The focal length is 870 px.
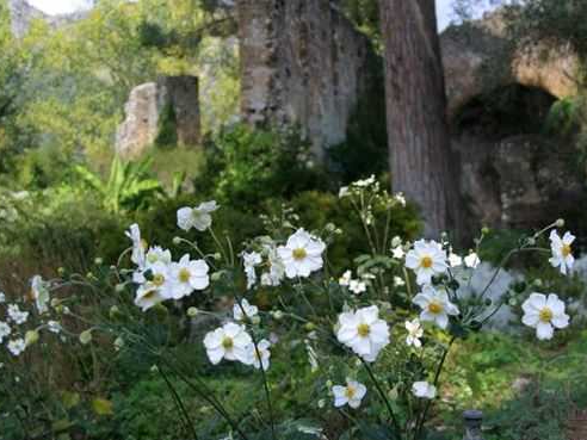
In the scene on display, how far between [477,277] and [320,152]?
7.50 m

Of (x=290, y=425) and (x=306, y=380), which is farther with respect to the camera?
(x=306, y=380)

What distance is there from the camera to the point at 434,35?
892 centimetres

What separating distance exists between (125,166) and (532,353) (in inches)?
390

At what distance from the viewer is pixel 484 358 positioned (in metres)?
4.95

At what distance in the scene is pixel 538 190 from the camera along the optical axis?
16712 millimetres

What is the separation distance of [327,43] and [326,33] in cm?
16

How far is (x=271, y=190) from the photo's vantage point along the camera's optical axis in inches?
450

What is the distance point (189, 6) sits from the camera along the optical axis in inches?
1362

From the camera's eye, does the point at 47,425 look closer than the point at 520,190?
Yes

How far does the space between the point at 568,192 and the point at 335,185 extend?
346 cm

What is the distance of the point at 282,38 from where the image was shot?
1283 cm

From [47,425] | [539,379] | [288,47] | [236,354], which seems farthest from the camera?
[288,47]

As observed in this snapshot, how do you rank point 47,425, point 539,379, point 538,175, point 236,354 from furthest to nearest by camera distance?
1. point 538,175
2. point 539,379
3. point 47,425
4. point 236,354

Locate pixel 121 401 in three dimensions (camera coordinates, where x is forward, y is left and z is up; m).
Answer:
(3.86, 0.77, -0.81)

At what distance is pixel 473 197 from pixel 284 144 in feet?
27.0

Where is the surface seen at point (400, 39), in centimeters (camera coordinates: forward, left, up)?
(867, -107, 180)

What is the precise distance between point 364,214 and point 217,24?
20.7 meters

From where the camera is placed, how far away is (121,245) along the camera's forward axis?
6.03 meters

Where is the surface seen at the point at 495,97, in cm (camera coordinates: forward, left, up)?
(1789, -417, 253)

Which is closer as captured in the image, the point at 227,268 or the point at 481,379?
the point at 227,268

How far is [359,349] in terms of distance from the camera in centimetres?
167

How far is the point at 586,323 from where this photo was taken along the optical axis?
6.14m
